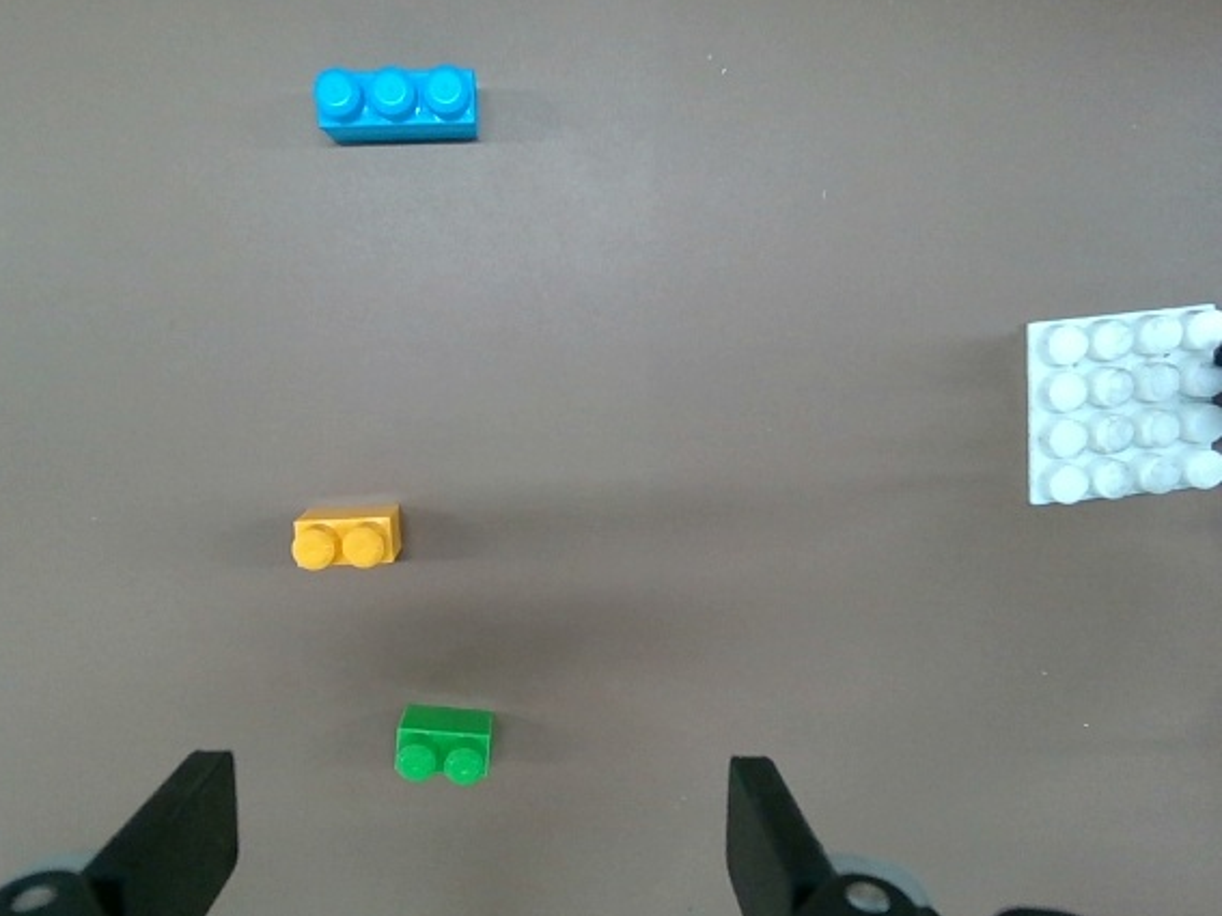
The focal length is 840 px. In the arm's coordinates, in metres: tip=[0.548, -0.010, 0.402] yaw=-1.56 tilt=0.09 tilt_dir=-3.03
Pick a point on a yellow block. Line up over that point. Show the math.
Yellow block: pixel (332, 535)
Going straight down, the gripper lands at: (517, 441)
Gap right in the image: about -0.119 m
Gap up in the image: about -0.051 m
Image right, in the arm's axes = (cos(yaw), sin(yaw)) = (cos(-1.56), sin(-1.56)) = (0.011, -1.000)
Image up, in the arm's axes = (-sin(yaw), cos(yaw)) = (1.000, 0.011)
Move = gap right * image right + gap up * image up = -0.119 * (0.011, -1.000) + (-0.051) * (1.000, 0.011) = (-0.052, 0.118) m
Target = tip + move = (0.548, -0.010) + (-0.052, 0.118) = (0.496, 0.108) m
Distance to move = sqrt((-0.052)^2 + 0.118^2) = 0.129 m
Already lined up (within 0.02 m)? 0.129 >= 0.02, so no
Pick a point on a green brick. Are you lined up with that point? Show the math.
Green brick: pixel (449, 740)
Going straight down, the gripper lands at: (517, 441)
Gap right in the image: about -0.051 m
Gap up in the image: about -0.196 m
Image right, in the arm's axes = (cos(yaw), sin(yaw)) = (cos(-1.56), sin(-1.56)) = (0.011, -1.000)
Image up, in the arm's axes = (-sin(yaw), cos(yaw)) = (1.000, 0.011)
Move = gap right * image right + gap up * image up = -0.051 * (0.011, -1.000) + (-0.196) * (1.000, 0.011) = (-0.197, 0.049) m
Target = tip + move = (0.548, -0.010) + (-0.197, 0.049) = (0.351, 0.039) m
Distance to move = sqrt((-0.197)^2 + 0.049^2) = 0.203 m
Lined up (within 0.02 m)? 0.203 >= 0.02, so no
